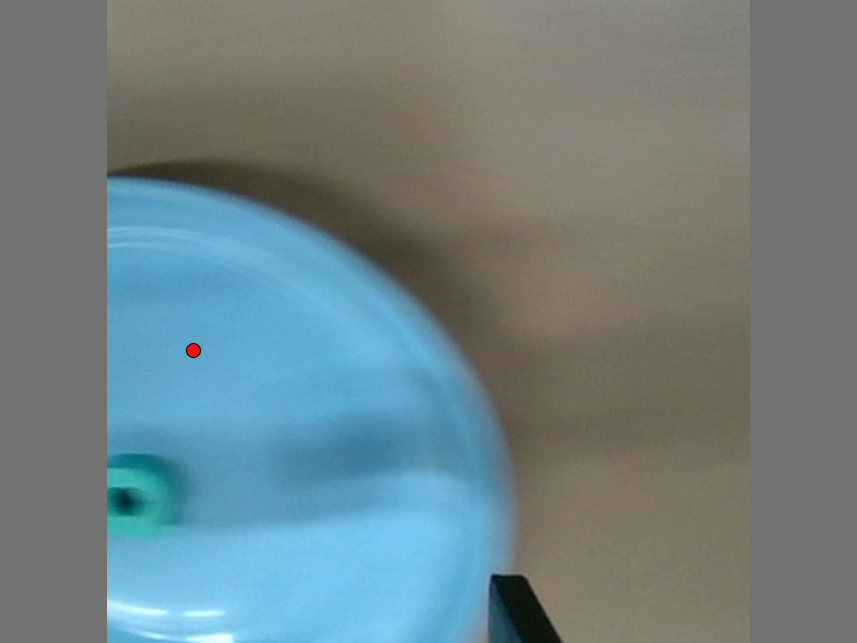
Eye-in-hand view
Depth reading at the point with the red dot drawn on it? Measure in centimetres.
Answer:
20.0
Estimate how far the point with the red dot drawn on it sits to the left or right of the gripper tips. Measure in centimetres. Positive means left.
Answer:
+2.7
